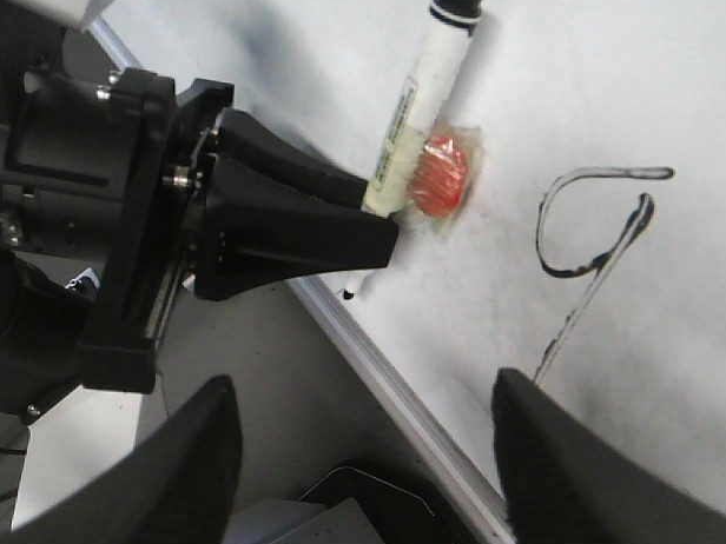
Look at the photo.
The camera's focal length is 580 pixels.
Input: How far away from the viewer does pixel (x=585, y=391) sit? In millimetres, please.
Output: I'd estimate 197 millimetres.
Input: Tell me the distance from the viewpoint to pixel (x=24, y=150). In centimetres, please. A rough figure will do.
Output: 18 centimetres or so.
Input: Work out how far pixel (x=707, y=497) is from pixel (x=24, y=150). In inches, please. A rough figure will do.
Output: ~9 inches
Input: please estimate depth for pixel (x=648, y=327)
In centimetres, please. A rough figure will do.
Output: 17 centimetres or so.
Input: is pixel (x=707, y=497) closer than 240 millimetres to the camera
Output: yep
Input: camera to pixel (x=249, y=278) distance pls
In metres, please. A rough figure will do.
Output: I'd say 0.21 metres.
